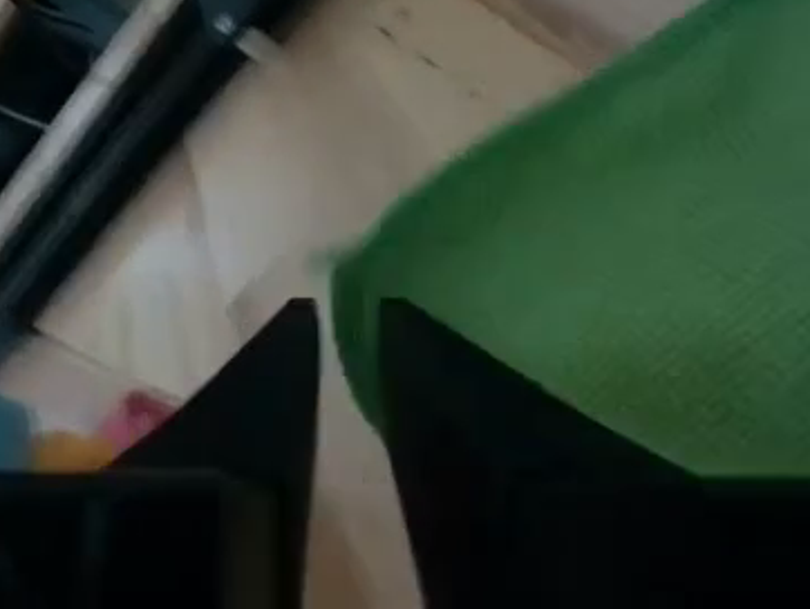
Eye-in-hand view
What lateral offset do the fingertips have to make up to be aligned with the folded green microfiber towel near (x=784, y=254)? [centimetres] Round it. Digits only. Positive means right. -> +8
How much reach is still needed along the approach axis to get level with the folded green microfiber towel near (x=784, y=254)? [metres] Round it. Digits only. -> 0.02
